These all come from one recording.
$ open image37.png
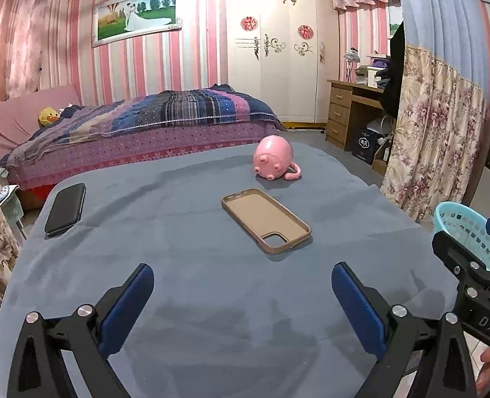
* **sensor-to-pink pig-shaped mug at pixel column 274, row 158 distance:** 40.5 cm
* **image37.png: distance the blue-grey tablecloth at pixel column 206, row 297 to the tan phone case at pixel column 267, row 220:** 15.1 cm
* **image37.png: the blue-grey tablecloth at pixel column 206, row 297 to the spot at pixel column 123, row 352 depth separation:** 6.6 cm
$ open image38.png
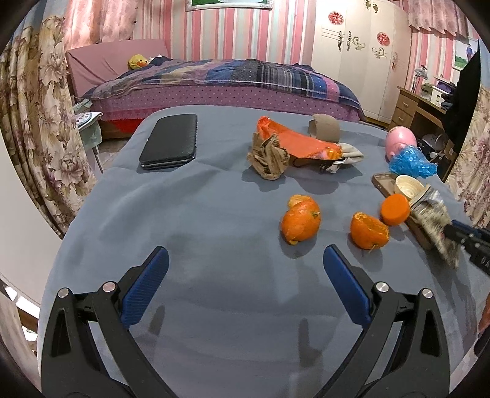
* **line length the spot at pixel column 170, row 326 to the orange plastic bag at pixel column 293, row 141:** 26.6 cm
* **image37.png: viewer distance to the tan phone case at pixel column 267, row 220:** 32.1 cm
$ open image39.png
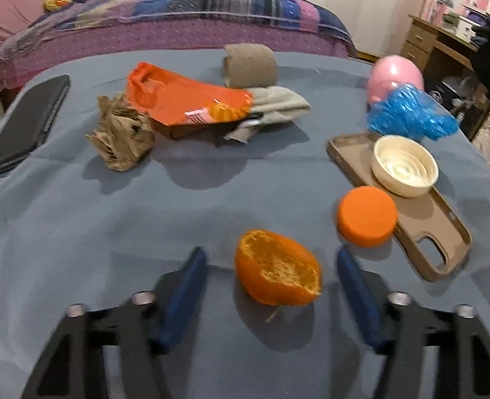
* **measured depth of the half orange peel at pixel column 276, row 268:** 10.5 cm
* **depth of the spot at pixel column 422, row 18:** 163.7 cm
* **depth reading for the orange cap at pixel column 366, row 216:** 13.7 cm
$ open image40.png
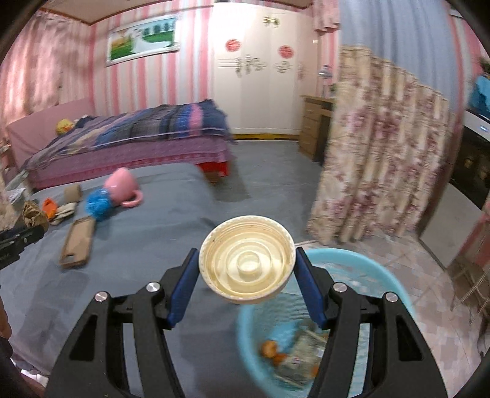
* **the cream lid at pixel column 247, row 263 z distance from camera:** 10.9 cm
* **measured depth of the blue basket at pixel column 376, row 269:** 23.5 cm
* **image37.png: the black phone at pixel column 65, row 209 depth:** 31.4 cm
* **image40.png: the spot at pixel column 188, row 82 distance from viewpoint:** 252.4 cm
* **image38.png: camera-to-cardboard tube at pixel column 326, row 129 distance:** 28.9 cm
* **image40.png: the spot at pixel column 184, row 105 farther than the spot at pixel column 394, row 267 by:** 146.9 cm
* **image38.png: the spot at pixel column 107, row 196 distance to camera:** 18.9 cm
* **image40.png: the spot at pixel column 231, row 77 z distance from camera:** 212.0 cm
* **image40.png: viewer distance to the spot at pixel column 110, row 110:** 237.6 cm
